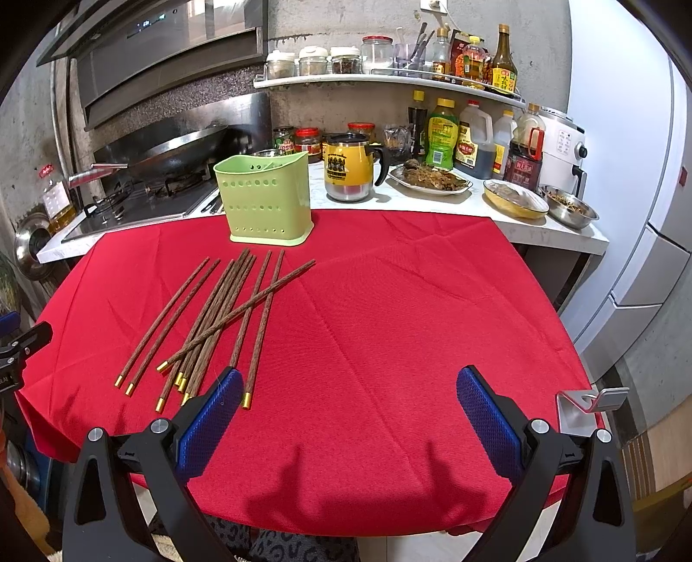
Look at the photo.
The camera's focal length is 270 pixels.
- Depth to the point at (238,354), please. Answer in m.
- 0.258 metres
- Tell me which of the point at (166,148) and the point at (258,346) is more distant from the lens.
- the point at (166,148)
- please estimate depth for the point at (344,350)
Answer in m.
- 0.268 metres
